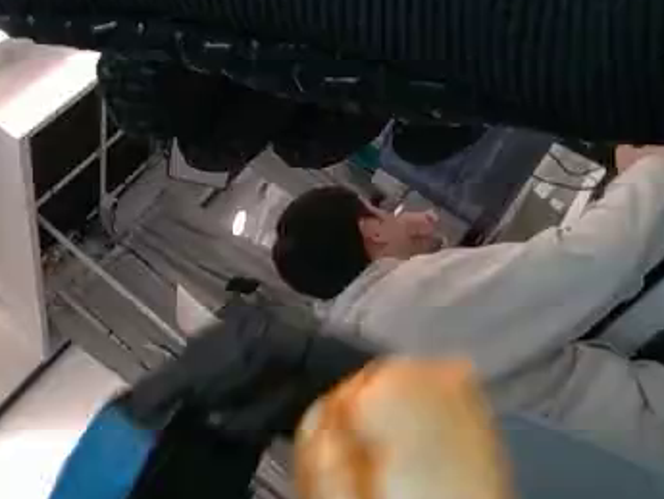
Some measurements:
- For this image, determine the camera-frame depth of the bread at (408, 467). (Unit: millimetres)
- 196 millimetres
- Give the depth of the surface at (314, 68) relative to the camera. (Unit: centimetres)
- 8.3 centimetres
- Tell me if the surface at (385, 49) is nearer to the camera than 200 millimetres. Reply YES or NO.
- YES
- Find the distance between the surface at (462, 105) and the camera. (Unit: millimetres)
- 84 millimetres
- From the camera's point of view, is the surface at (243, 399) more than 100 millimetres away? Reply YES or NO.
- YES
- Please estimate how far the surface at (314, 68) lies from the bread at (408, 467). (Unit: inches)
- 5.4 inches
